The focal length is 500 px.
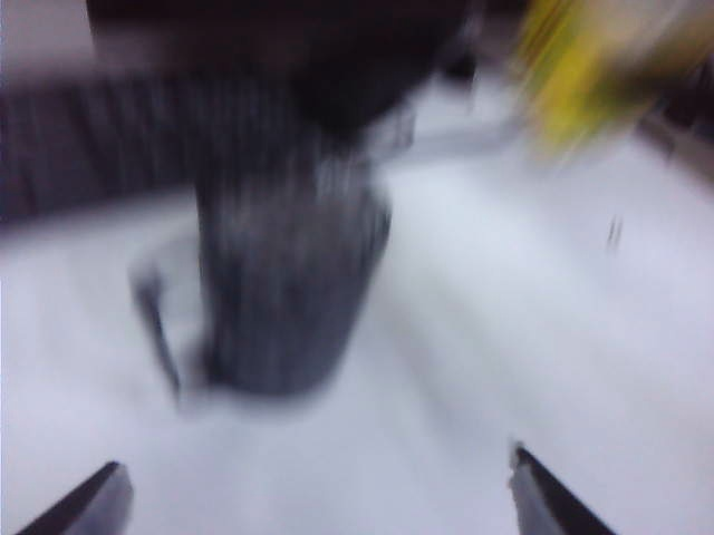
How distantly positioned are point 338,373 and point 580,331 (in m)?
0.164

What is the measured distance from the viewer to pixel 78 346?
0.813 ft

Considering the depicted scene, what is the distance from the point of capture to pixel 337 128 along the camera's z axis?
383mm

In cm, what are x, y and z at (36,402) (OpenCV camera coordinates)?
(-14.7, 6.0, 22.6)

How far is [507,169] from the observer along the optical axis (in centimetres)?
44.0

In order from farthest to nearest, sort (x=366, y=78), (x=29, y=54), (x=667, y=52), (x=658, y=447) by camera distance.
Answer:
(x=366, y=78) > (x=29, y=54) > (x=658, y=447) > (x=667, y=52)

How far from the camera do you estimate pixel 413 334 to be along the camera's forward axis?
11.67 inches

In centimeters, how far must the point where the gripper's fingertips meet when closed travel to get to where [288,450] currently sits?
15.0

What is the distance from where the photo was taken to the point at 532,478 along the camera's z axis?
0.279ft

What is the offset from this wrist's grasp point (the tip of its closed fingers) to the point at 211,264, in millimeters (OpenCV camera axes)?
(-49, -39, 95)

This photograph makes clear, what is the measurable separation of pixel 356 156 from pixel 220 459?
9.78 inches

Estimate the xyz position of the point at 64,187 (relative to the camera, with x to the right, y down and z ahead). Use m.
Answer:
(-0.168, -0.045, 0.283)

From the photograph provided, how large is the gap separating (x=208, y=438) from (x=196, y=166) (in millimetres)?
171

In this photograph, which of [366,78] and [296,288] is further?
[366,78]

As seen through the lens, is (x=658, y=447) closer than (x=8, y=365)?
No

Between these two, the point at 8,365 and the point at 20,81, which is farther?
the point at 20,81

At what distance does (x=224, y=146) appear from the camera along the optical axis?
0.338 m

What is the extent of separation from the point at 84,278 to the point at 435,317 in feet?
0.654

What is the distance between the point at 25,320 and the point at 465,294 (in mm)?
245

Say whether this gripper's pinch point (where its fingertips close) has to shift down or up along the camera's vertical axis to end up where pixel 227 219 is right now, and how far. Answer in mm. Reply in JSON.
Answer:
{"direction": "up", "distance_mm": 59}

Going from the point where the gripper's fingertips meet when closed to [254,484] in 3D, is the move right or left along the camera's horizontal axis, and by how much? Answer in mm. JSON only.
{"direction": "left", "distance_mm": 39}

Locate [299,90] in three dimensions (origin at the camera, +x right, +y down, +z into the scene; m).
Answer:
(-0.052, -0.138, 0.393)

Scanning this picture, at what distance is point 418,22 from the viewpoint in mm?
373

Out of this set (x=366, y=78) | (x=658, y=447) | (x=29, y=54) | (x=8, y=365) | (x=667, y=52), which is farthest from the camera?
(x=366, y=78)

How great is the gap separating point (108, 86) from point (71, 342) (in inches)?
7.88

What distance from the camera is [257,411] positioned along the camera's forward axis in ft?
0.801

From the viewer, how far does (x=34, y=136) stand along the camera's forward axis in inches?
12.00
